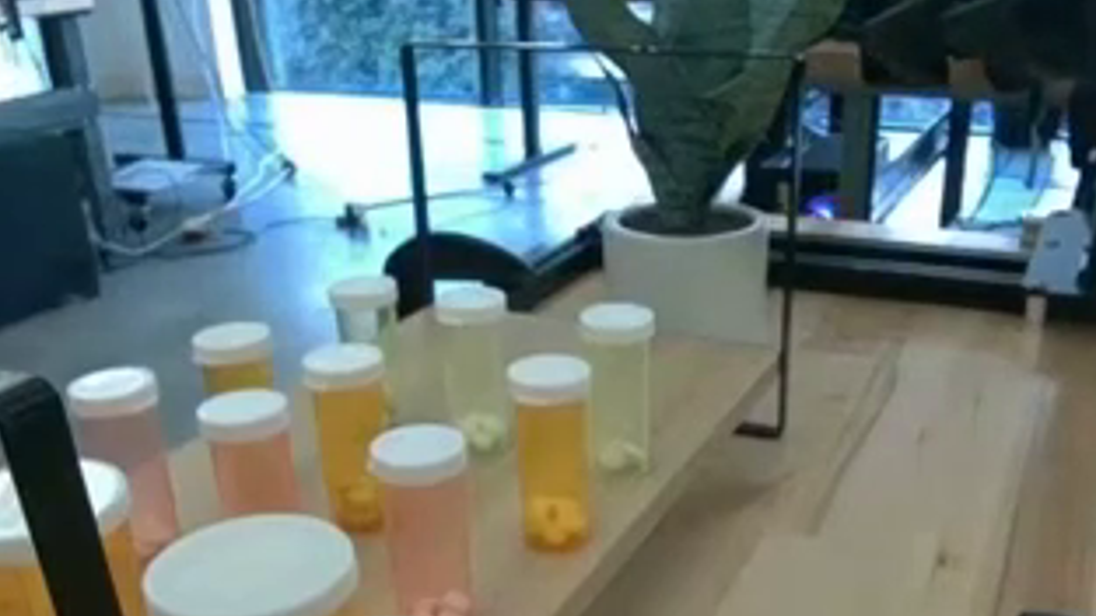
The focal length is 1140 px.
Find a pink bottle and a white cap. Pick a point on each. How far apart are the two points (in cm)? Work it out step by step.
Pink bottle: at (418, 460), depth ~ 30.6 cm
White cap: at (257, 579), depth ~ 24.8 cm
Gap across the image ~ 3.7 cm
Depth gap = 30.6 - 24.8 = 5.8 cm
Total distance = sqrt(gap across the image**2 + depth gap**2) = sqrt(3.7**2 + 5.8**2) = 6.9 cm
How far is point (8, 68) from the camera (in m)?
3.247
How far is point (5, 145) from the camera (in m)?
2.772
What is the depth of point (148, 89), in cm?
370.9
